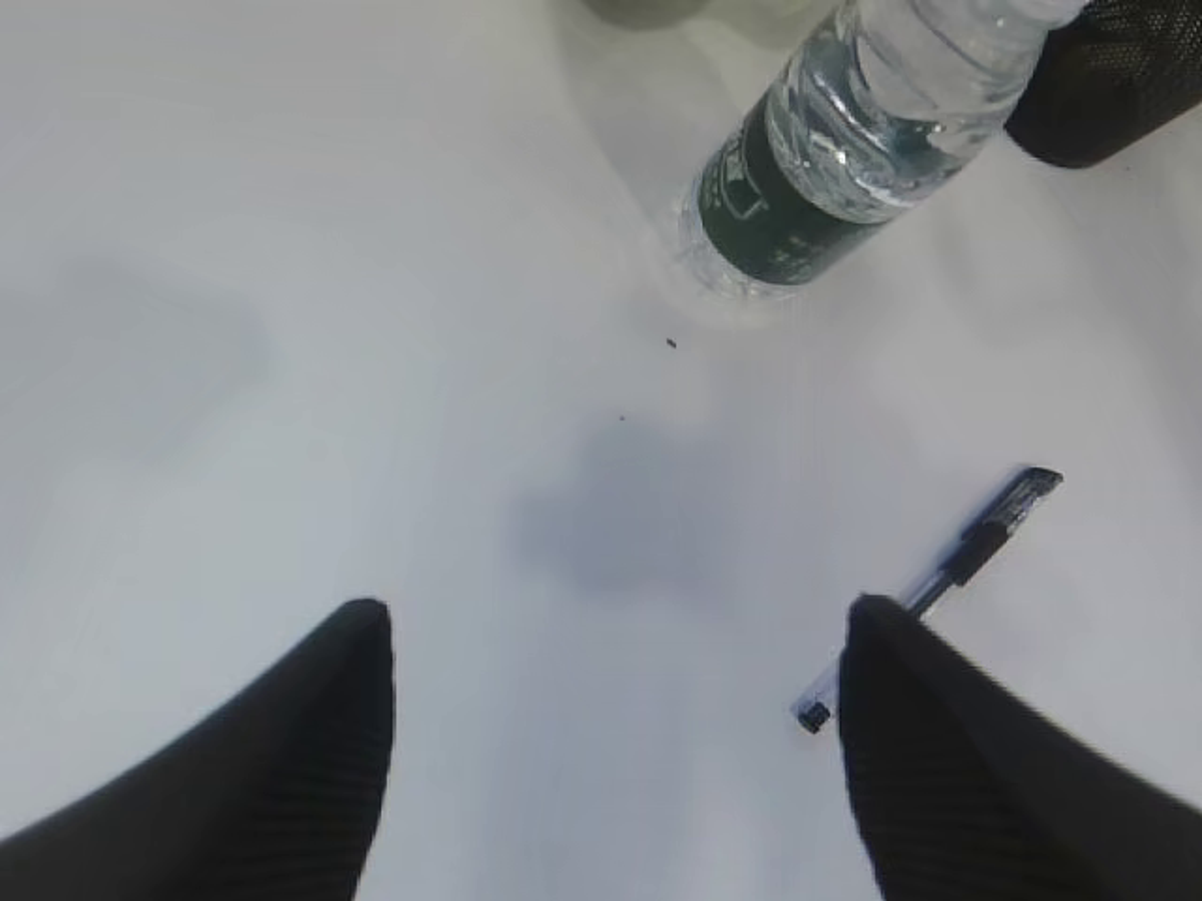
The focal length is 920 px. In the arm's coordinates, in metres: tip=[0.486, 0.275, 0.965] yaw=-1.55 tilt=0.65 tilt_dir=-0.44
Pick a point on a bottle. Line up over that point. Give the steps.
Bottle: at (855, 143)
Where the gripper would land: (421, 631)
Error right in the image ≈ 0.099 m
Error up in the image ≈ 0.134 m
Image right, in the arm's axes = (cos(yaw), sin(yaw)) = (cos(-1.55), sin(-1.55)) = (0.021, -1.000)
Image up, in the arm's axes = (-sin(yaw), cos(yaw)) = (1.000, 0.021)
Move = error right × image right + error up × image up = 0.099 × (0.021, -1.000) + 0.134 × (1.000, 0.021) = (0.136, -0.096) m
Goal = tip + move = (0.486, 0.275) + (0.136, -0.096) = (0.622, 0.179) m
Length of the move = √(0.136² + (-0.096)²) = 0.166 m
Lined up before moving (within 0.02 m)? 0.166 ≥ 0.02, so no
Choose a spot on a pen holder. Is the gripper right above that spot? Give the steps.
Pen holder: at (1116, 76)
Where the gripper would land: (421, 631)
Error right in the image ≈ 0.256 m
Error up in the image ≈ 0.216 m
Image right, in the arm's axes = (cos(yaw), sin(yaw)) = (cos(-1.55), sin(-1.55)) = (0.021, -1.000)
Image up, in the arm's axes = (-sin(yaw), cos(yaw)) = (1.000, 0.021)
Move = error right × image right + error up × image up = 0.256 × (0.021, -1.000) + 0.216 × (1.000, 0.021) = (0.221, -0.251) m
Goal = tip + move = (0.486, 0.275) + (0.221, -0.251) = (0.707, 0.024) m
Length of the move = √(0.221² + (-0.251)²) = 0.334 m
Lined up (within 0.02 m)? 0.334 ≥ 0.02, so no
